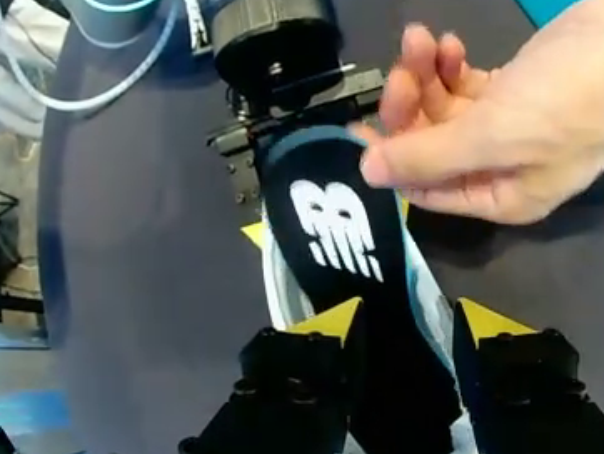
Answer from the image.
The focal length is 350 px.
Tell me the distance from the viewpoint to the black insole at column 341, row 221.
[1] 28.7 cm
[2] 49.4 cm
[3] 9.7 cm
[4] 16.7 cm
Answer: 4
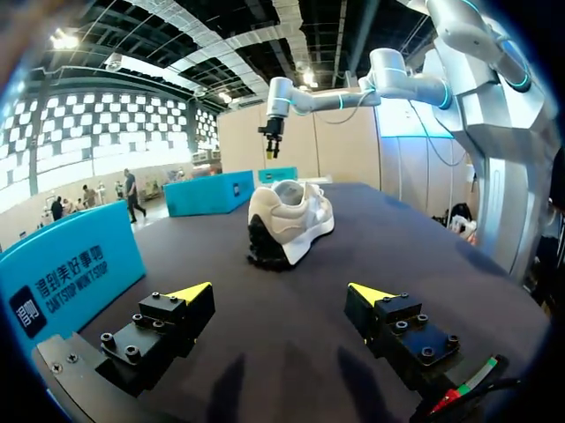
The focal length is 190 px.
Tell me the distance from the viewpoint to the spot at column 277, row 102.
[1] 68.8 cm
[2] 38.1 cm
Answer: 1
